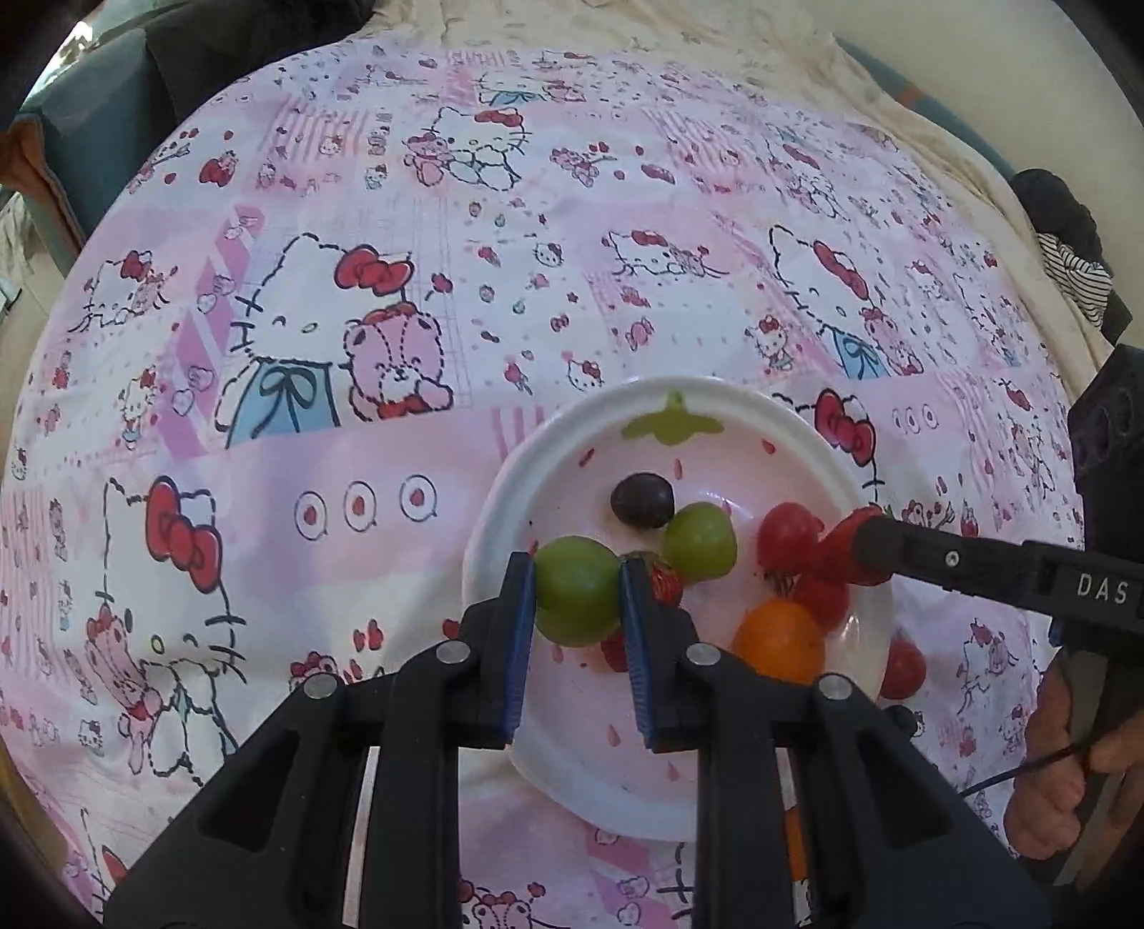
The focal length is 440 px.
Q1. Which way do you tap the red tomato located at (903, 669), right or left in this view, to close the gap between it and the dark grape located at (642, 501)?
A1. left

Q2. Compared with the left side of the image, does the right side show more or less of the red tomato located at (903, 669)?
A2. more

